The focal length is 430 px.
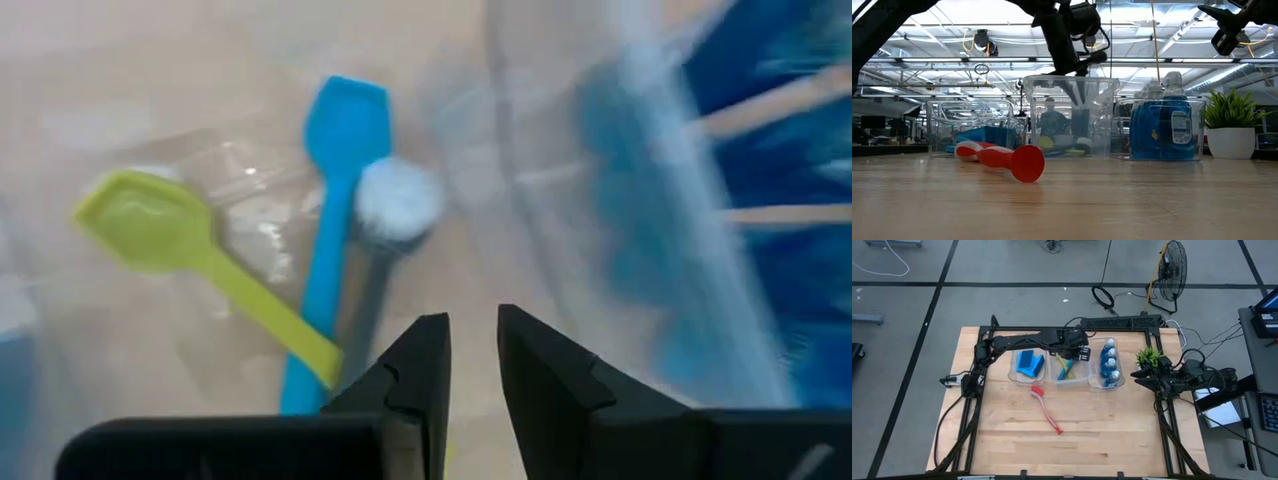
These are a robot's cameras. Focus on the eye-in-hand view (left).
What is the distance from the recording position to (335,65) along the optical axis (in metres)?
0.220

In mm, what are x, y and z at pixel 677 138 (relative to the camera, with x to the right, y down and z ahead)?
(117, -50, 201)

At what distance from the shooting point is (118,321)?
0.196m

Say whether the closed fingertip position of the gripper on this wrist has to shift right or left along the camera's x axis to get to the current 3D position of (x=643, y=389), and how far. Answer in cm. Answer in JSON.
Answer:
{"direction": "right", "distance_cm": 2.2}

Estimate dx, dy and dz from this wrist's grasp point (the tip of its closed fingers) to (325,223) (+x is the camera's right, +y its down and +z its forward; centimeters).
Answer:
(-6.1, -2.9, 10.0)

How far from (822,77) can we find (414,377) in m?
0.180

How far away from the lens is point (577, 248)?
0.253 m

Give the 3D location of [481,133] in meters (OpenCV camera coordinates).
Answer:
(0.029, -0.062, 0.239)

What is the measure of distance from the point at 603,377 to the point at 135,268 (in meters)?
0.209

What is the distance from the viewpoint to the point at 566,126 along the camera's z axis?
25.1 cm

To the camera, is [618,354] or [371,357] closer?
[371,357]

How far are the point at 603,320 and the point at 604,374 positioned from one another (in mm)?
205

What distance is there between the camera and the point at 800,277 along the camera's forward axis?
0.165 metres

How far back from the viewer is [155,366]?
0.200 metres

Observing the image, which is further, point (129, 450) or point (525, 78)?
point (525, 78)

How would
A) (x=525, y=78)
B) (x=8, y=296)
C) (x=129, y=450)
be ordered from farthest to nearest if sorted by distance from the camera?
(x=525, y=78), (x=8, y=296), (x=129, y=450)

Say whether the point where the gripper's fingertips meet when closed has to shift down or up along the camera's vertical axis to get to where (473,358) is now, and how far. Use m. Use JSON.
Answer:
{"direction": "down", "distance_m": 0.044}

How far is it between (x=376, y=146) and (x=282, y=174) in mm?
50

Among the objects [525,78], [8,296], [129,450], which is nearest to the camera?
[129,450]

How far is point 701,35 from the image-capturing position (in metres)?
0.176

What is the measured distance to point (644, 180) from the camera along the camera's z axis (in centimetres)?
23.1

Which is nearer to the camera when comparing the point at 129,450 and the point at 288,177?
the point at 129,450

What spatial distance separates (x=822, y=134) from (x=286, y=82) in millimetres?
222

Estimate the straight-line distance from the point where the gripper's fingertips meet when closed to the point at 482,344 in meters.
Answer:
0.136

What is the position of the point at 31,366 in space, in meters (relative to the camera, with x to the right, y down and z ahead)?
(-0.175, 0.053, 0.188)

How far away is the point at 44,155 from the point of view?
0.621 feet

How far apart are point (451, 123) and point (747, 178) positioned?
13.8cm
